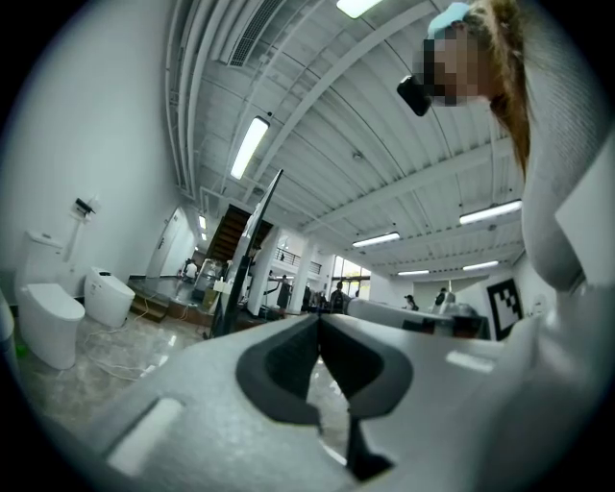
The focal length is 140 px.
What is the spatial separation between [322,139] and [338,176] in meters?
0.639

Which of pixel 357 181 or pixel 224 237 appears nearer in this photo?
pixel 357 181

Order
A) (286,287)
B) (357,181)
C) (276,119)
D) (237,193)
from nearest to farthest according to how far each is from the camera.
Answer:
(276,119), (357,181), (237,193), (286,287)

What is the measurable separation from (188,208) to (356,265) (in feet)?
17.442

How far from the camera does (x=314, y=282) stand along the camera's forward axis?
3.943 meters

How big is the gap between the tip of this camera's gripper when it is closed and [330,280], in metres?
4.000

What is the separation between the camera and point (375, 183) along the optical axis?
2.049 m

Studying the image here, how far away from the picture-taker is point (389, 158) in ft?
5.174

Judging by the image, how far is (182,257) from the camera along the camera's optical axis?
356.8 centimetres

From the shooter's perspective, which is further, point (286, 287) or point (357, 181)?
point (286, 287)

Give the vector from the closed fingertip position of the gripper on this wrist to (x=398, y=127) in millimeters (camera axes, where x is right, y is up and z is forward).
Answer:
(925, 1332, 1087)

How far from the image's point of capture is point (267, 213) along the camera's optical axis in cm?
321.9

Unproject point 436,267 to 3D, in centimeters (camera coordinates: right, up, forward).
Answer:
(390.5, -76.6, 373.7)

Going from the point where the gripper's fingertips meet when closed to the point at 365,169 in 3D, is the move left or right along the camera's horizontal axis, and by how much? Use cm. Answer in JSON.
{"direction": "right", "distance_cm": 73.7}

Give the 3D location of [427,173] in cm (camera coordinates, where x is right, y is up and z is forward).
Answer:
(152.3, 94.0, 153.0)

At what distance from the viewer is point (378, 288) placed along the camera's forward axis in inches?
171.30

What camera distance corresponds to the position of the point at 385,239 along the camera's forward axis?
284.2 centimetres

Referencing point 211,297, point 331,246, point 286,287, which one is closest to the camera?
point 211,297

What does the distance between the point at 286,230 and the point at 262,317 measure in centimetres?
215.6

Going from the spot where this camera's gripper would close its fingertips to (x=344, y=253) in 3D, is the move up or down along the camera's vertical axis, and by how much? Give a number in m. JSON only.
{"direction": "down", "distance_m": 0.225}

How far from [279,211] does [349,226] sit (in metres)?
1.695

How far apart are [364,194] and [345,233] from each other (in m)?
1.432

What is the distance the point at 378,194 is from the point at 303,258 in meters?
2.309

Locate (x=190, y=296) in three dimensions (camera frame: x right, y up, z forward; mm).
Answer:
(-2982, -1293, 2793)

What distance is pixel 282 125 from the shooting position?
57.93 inches

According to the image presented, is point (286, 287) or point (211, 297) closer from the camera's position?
point (211, 297)

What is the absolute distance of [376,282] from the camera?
4423 mm
